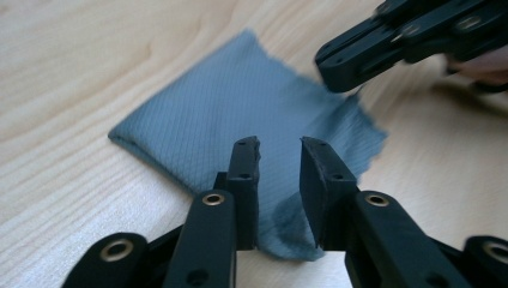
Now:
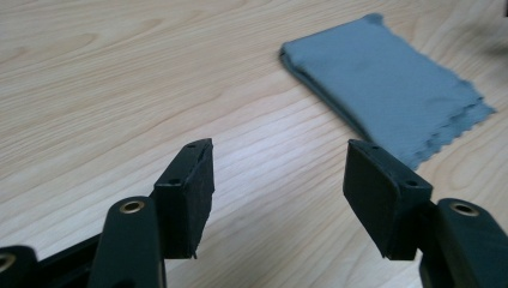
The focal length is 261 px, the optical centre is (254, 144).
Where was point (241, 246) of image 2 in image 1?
out of view
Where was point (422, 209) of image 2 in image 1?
on the gripper
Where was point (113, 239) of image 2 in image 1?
on the gripper
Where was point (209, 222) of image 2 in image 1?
out of view
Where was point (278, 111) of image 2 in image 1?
[14, 159]
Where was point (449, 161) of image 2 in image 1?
hidden
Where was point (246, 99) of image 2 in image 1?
out of view
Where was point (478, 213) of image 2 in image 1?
on the gripper
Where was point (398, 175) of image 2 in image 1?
on the gripper
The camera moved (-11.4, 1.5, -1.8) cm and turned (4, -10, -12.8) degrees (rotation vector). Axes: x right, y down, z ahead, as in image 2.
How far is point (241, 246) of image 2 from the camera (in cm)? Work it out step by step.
In image 1: out of view, so can't triangulate
Depth by eye ~ 11.8 cm
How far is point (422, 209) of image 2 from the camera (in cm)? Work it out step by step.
In image 1: it moves with the camera, so can't triangulate
Depth by eye ~ 6.7 cm
